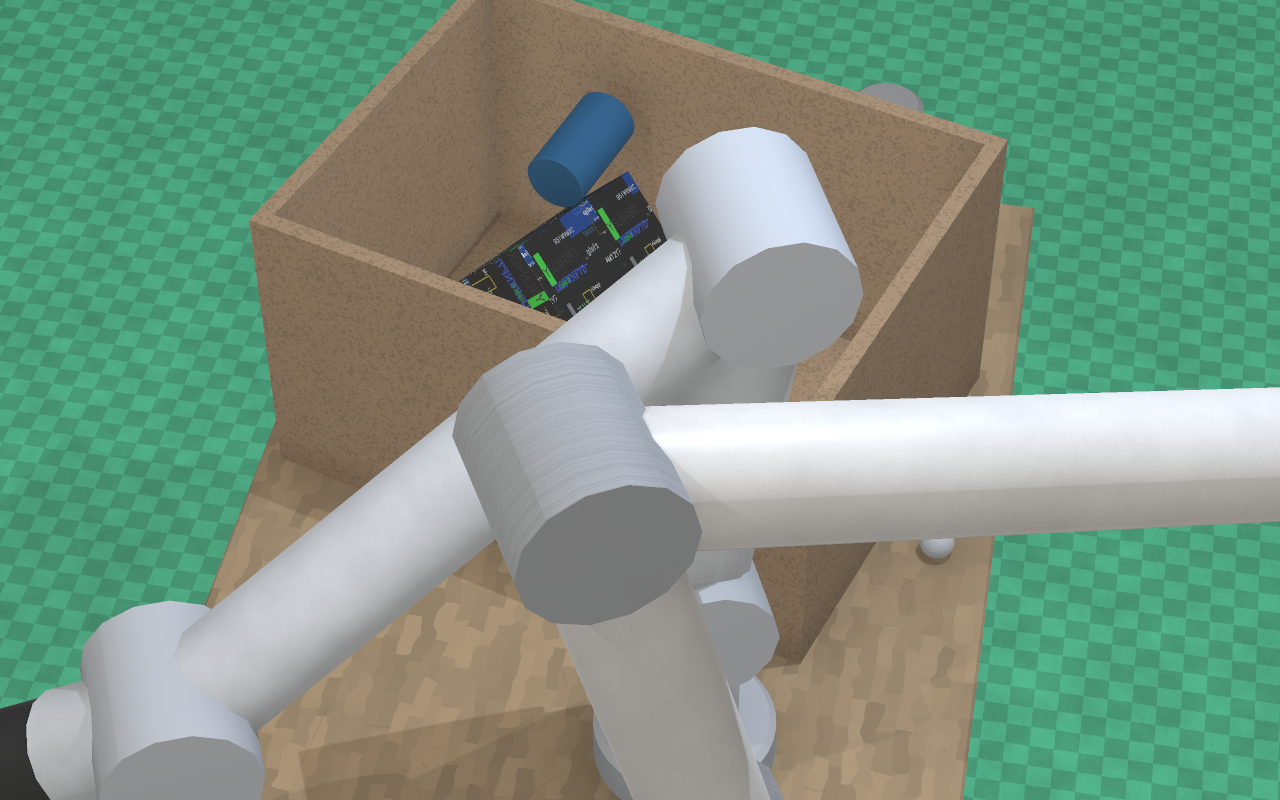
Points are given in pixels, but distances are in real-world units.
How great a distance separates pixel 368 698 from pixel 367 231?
33.4 cm

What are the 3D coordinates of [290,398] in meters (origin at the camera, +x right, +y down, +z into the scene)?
(-0.237, -0.001, 1.865)

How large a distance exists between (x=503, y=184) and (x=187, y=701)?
0.73 m

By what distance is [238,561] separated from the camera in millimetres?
1848

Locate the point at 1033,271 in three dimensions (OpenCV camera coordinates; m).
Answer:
(0.447, -0.146, 3.121)

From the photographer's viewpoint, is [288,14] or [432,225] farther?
[288,14]

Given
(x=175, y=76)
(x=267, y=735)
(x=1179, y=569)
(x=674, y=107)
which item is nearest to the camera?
(x=267, y=735)

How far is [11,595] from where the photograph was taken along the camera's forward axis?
277.9 cm

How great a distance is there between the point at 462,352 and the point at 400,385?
0.237 feet

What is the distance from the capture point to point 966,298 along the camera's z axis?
1.86 metres

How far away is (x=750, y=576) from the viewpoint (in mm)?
1599

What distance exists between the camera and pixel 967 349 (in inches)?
75.27

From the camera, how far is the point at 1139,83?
132.36 inches

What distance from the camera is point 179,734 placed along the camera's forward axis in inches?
55.51

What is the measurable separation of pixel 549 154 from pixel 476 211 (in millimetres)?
183

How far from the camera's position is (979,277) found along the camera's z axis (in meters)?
1.87

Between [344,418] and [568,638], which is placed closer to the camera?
[568,638]
